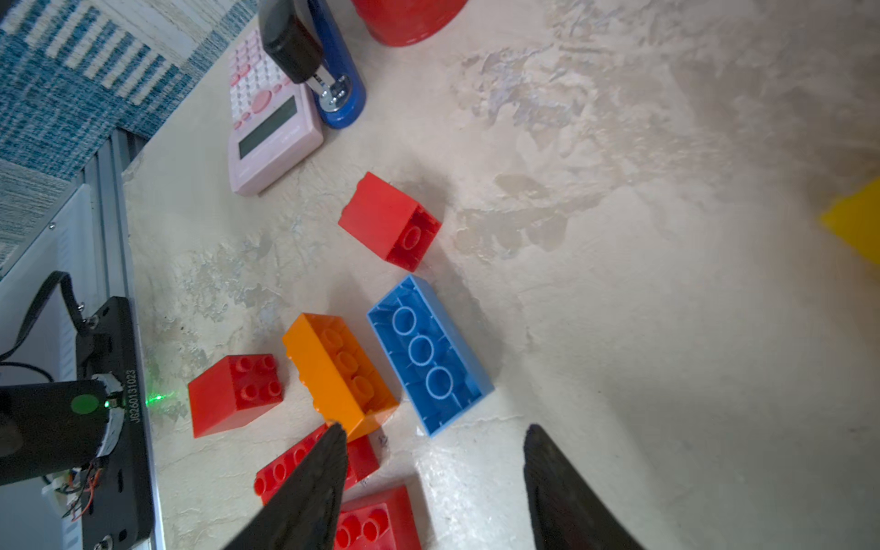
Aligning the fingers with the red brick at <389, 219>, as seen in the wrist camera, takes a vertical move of 4.0 cm up.
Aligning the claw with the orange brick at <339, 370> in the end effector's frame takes 5.0 cm left and 2.5 cm down.
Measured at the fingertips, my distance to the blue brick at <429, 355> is 6.0 cm.
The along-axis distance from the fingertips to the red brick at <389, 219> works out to 9.0 cm.
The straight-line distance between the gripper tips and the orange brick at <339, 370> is 8.0 cm.
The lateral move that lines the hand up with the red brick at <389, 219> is 2.4 cm left.
